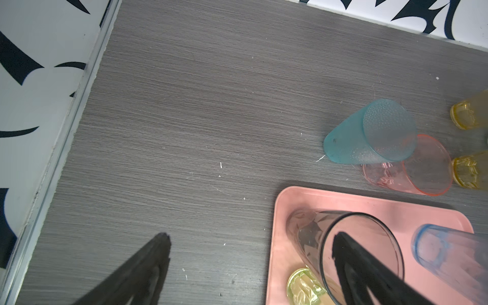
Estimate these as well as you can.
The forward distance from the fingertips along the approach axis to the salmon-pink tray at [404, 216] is 16.4 centimeters.
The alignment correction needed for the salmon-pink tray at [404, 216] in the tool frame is 29.1 centimeters right and 16.7 centimeters down.
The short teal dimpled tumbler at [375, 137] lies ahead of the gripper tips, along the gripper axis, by 13.5 centimeters.
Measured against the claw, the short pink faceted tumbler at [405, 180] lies right.
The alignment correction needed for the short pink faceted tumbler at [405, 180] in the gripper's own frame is 22.5 centimeters right and 6.4 centimeters down.
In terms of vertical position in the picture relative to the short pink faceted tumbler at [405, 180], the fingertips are further down.
